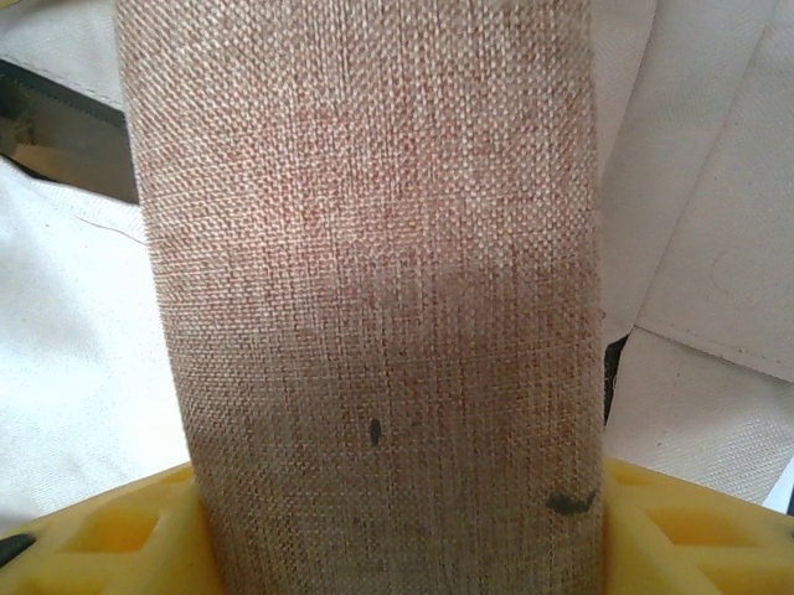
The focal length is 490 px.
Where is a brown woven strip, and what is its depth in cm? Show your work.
Position in the image: (367, 170)
Edges: (160, 302), (597, 290)
Size in pixels = sqrt((597 - 160)^2 + (302 - 290)^2) = 437 px
Real size ≈ 5.9 cm
Distance from the camera = focal length * real size / size in pixels = 490 * 5.9 / 437 = 6.6 cm
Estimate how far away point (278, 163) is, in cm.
6.1
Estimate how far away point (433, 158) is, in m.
0.060
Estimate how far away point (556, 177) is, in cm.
6.1
